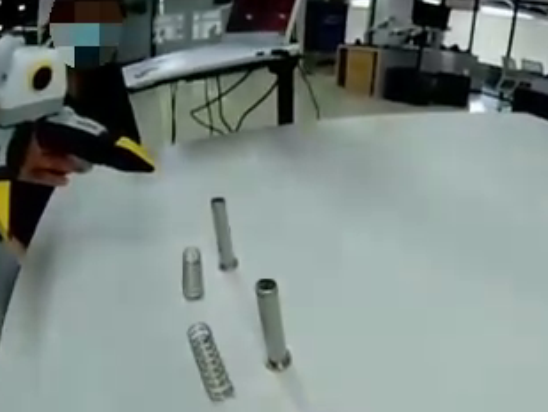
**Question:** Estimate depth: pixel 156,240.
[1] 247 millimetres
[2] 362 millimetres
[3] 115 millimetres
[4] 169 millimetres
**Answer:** [2]

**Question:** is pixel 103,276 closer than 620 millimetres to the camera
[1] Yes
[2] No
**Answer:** [1]

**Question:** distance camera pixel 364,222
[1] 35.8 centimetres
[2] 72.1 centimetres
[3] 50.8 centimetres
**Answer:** [1]

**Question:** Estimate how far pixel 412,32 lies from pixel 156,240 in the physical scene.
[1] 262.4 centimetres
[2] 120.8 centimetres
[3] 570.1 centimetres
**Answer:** [3]

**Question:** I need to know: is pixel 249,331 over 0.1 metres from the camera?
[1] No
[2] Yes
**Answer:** [2]

